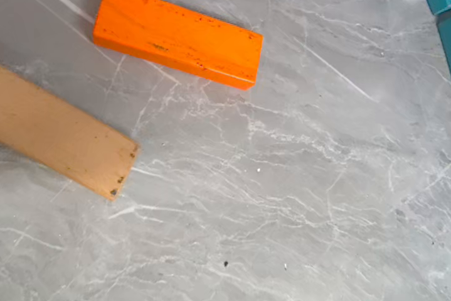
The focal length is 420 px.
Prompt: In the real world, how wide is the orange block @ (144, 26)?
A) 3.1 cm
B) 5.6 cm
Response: A

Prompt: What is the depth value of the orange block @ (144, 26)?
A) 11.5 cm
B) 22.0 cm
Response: B

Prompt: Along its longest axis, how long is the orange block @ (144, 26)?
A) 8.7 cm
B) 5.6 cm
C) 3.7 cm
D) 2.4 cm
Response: A

